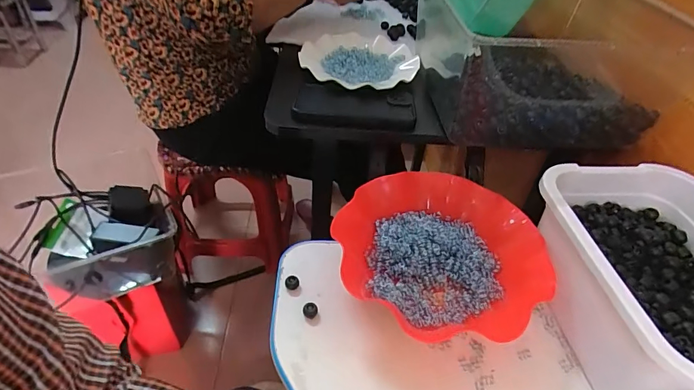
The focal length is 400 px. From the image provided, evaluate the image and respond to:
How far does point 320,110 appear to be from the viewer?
53.5 centimetres

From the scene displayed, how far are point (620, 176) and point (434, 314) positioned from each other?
0.867 ft

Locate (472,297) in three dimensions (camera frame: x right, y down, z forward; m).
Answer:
(0.139, 0.113, 0.446)

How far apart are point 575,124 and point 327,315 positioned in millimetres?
377

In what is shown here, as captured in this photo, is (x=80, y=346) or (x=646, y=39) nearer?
(x=80, y=346)

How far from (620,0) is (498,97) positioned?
0.31 meters

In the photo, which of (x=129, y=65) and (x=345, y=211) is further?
(x=129, y=65)

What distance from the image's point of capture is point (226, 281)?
1225mm

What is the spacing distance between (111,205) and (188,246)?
1.036 ft

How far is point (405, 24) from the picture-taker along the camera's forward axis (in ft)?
2.56

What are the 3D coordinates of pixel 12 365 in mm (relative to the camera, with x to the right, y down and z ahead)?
(-195, 99, 235)

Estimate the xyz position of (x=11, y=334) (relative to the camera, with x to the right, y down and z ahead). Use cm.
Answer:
(-19.6, 8.1, 23.5)

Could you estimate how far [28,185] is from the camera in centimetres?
81.0

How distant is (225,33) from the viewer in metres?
0.58

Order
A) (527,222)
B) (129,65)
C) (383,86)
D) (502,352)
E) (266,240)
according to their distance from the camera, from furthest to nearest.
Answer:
(266,240) → (129,65) → (383,86) → (527,222) → (502,352)

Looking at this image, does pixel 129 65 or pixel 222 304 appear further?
pixel 222 304

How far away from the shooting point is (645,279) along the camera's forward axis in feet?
1.36

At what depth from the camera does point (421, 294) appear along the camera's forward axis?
44.6 cm

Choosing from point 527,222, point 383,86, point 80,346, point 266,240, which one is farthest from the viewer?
point 266,240

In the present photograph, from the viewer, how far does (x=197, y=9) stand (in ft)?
1.86

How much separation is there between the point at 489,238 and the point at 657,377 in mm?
211

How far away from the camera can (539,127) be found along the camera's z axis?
19.44 inches

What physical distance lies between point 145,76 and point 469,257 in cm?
71.6
